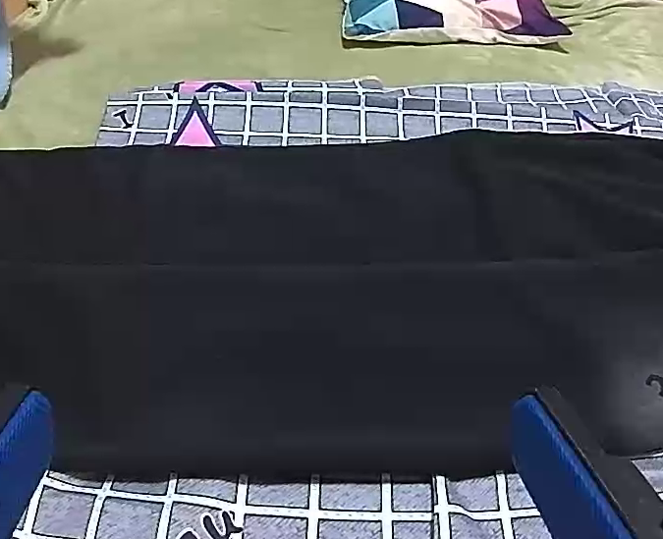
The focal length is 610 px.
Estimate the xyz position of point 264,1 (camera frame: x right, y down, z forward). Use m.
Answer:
(-0.111, -0.463, 0.967)

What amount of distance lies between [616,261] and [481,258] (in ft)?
0.38

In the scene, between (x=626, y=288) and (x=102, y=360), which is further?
(x=626, y=288)

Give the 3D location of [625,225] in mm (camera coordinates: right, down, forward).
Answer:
(277, -37, 520)

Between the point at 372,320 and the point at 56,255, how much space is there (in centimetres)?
28.0

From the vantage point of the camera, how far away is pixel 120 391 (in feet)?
1.22

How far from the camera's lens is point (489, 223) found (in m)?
0.53

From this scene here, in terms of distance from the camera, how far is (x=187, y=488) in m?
0.33

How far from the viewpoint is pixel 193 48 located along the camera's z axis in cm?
84.4

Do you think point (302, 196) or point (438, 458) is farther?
point (302, 196)

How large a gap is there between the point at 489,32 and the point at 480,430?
2.296ft

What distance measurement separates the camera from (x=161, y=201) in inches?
21.29

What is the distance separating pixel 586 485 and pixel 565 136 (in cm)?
59.7

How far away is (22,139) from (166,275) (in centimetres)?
35.5

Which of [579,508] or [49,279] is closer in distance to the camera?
[579,508]

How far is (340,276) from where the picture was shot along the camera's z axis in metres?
0.44

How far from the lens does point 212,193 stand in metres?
0.55

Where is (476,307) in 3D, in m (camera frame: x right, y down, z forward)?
(0.105, 0.028, 0.426)

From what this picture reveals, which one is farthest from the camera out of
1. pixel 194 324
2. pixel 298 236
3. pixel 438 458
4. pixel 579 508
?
pixel 298 236

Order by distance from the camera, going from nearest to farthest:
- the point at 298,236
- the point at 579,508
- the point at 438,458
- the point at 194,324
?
1. the point at 579,508
2. the point at 438,458
3. the point at 194,324
4. the point at 298,236

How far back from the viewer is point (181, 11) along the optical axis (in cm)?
95.0

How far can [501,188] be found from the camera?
22.01 inches

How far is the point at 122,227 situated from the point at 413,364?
0.942 feet
